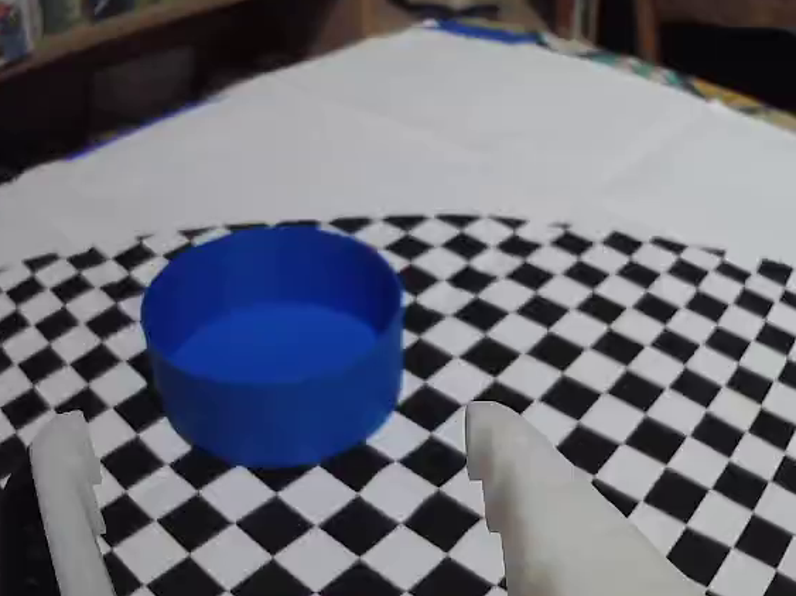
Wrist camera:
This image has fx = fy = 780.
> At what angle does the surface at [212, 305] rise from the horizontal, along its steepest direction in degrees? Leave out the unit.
87
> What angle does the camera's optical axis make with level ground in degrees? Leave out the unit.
36
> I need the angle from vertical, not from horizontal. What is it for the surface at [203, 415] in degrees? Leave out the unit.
0
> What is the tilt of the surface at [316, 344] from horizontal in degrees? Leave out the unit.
1
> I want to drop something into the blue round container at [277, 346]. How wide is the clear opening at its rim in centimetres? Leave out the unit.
9.7
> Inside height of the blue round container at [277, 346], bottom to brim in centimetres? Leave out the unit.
3.9
